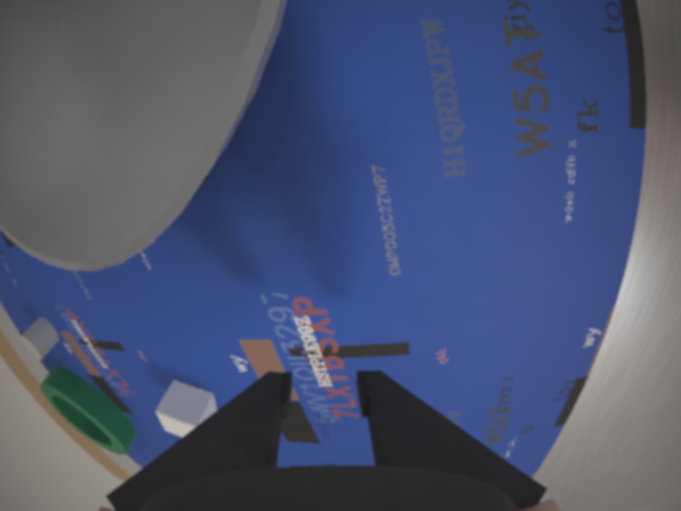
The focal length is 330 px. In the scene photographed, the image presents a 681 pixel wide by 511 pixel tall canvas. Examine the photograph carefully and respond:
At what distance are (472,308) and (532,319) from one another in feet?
0.093

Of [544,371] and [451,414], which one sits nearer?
[544,371]

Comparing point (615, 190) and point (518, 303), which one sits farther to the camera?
point (518, 303)

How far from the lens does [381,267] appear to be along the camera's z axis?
11.6cm

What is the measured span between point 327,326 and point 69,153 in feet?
0.415

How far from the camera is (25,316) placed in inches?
7.49

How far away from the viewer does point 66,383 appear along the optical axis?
0.667 ft

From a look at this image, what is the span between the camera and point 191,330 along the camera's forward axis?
150mm

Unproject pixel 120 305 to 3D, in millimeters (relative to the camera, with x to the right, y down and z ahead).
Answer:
(-119, 27, 151)

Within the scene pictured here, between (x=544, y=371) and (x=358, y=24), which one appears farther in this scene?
(x=544, y=371)

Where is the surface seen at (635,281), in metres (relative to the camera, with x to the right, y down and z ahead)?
(0.126, 0.011, 0.103)

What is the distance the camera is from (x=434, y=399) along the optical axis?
0.150 metres

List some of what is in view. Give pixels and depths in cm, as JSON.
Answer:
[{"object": "block", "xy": [184, 407], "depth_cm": 16.2}, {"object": "bowl", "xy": [104, 70], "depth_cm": 8.6}, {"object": "cylinder", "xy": [40, 339], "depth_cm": 17.0}]

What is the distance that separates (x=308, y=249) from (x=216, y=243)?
0.119 ft

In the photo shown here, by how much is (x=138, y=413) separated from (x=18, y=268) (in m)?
0.151

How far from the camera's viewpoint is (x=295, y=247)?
0.384 ft

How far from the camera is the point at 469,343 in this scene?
12.8 cm

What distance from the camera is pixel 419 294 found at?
0.119m
